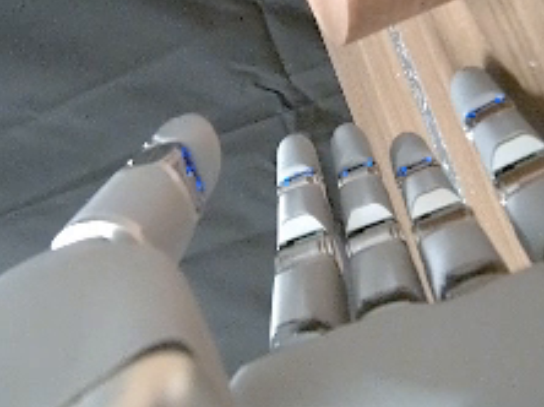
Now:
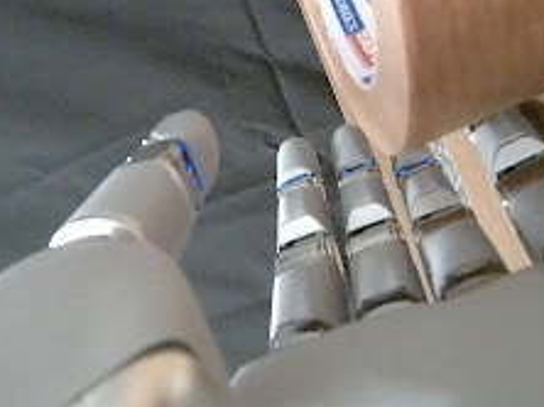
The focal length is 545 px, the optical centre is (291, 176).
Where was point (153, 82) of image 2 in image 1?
[144, 23]
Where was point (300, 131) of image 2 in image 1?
[288, 74]
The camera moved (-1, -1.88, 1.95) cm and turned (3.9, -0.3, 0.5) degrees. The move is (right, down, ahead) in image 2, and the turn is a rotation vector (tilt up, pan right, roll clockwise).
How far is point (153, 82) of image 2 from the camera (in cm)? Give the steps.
In image 1: (144, 23)
Lens distortion: small, but non-square pixels can throw off triangulation
Depth ≈ 62.2 cm
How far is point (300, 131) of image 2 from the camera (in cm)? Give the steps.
In image 1: (288, 74)
Lens distortion: small, but non-square pixels can throw off triangulation
Depth ≈ 60.0 cm
